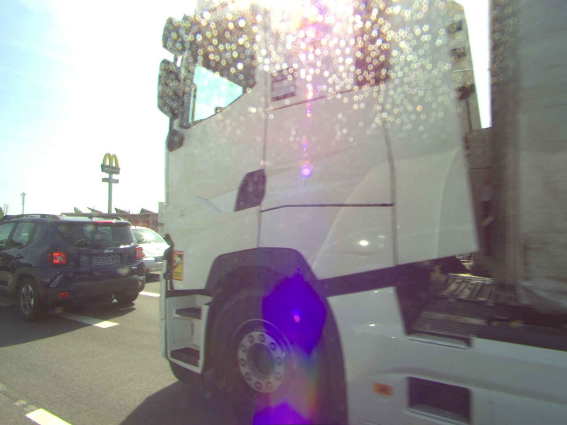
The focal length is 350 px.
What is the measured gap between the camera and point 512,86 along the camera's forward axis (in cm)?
166

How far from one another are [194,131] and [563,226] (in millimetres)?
2526

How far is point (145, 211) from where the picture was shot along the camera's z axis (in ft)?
144

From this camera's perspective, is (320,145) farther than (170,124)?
No

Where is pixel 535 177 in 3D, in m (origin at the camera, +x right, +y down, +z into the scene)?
(1.20, -0.16, 1.61)

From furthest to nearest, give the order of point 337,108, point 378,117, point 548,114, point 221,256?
1. point 221,256
2. point 337,108
3. point 378,117
4. point 548,114

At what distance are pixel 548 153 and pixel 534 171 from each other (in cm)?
10

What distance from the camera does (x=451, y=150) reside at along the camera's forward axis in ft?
5.93

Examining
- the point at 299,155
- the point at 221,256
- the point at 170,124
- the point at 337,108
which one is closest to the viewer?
the point at 337,108

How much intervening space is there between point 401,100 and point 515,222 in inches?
34.1

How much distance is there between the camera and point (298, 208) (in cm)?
235

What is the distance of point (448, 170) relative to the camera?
1.81 m

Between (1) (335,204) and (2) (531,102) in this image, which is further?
(1) (335,204)

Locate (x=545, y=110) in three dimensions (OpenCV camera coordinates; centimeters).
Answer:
(121, -45, 156)

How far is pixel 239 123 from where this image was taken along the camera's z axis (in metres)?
2.65

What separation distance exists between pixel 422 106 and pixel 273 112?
103 cm

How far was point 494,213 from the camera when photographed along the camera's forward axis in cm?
196

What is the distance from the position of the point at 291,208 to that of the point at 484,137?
1.49 m

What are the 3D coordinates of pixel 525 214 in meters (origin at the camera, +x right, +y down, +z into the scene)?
(1.16, 0.01, 1.62)

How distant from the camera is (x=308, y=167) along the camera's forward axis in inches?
92.0

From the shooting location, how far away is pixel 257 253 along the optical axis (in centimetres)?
247

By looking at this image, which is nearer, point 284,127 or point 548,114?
point 548,114

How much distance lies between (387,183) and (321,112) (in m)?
0.62
